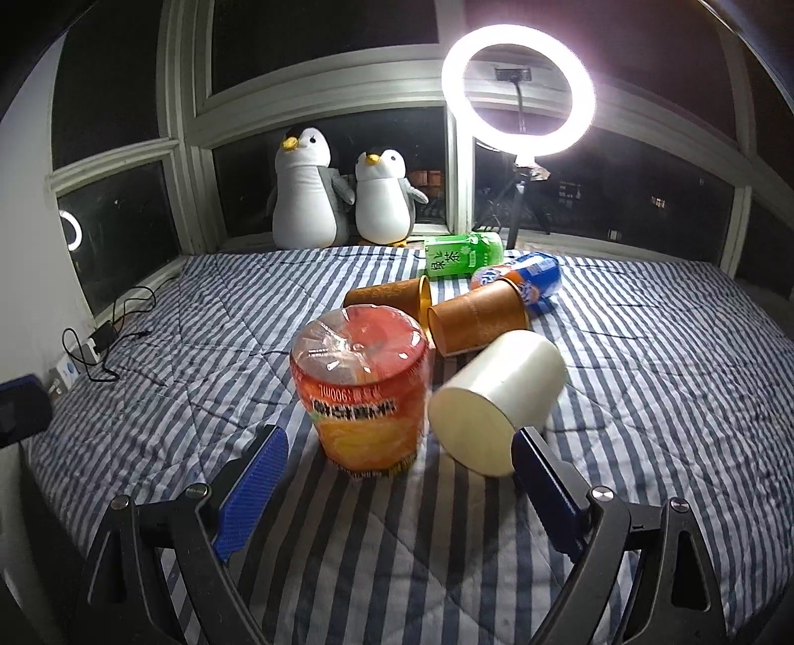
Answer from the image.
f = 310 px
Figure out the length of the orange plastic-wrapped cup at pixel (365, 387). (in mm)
about 123 mm

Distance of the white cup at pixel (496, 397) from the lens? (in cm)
about 17.4 cm

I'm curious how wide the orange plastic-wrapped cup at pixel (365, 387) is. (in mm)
about 79 mm

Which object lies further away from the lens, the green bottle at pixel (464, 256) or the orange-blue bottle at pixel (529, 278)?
the green bottle

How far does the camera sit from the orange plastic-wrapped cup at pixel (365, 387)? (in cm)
about 15.8 cm

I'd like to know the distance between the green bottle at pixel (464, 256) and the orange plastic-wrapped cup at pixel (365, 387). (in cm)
about 35.8 cm

